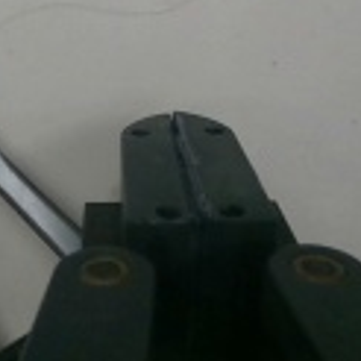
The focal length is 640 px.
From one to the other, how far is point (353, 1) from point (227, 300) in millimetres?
75

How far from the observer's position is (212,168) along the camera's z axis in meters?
0.086

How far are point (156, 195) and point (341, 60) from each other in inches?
2.44

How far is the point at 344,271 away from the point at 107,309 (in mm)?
27

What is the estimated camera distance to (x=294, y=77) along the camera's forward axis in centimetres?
12.3

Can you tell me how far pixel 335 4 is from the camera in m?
0.126

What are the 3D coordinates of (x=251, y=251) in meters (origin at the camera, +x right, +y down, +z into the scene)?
(0.008, 0.008, 0.078)

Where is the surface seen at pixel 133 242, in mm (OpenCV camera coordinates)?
(-6, 7, 76)

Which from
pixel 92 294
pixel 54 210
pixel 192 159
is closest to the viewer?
pixel 92 294

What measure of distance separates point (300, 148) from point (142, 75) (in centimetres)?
3.3

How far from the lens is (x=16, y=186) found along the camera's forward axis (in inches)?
4.29

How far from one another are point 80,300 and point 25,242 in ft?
0.158

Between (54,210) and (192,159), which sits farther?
(54,210)

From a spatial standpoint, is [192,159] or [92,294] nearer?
[92,294]

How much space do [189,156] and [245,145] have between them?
33 mm

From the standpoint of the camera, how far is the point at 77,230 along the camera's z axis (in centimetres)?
11.1

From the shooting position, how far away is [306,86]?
0.124 metres

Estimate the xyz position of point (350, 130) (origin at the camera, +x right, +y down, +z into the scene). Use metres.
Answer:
(0.032, -0.010, 0.126)

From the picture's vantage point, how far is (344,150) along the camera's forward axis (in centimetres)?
12.5

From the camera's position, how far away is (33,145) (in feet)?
0.363

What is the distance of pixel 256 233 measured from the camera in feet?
0.254

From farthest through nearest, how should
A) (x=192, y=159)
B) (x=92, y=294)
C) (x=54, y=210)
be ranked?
(x=54, y=210)
(x=192, y=159)
(x=92, y=294)
